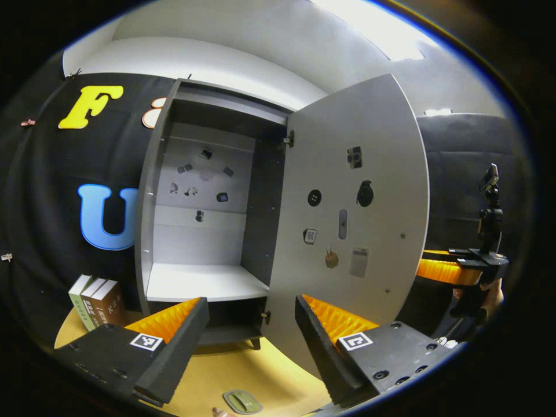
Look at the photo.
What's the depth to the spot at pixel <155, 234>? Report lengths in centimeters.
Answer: 56.0 centimeters
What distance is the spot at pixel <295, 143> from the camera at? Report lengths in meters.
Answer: 0.507 meters
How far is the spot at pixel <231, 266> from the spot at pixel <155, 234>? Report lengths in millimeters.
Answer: 323 millimeters
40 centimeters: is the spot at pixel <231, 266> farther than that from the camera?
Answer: yes
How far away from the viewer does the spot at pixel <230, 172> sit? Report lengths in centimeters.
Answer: 72.1 centimeters
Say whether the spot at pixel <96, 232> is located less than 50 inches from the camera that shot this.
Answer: yes
